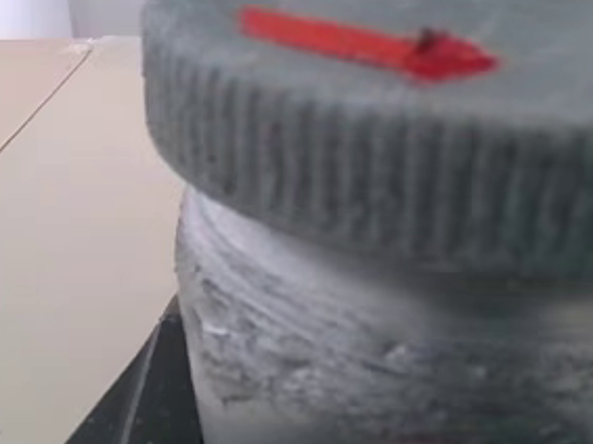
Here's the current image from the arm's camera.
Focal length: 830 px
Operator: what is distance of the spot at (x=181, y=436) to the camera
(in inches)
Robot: The spot at (x=181, y=436) sits about 2.6 in away.
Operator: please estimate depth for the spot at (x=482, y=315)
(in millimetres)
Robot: Approximately 53 mm.
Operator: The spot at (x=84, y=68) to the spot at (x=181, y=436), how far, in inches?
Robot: My estimate is 24.6 in.
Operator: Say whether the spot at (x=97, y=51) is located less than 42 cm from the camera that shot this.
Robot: No.
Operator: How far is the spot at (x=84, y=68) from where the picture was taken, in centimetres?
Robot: Around 65.4 cm.
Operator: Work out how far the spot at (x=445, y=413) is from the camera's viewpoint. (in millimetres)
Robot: Maybe 54 mm.
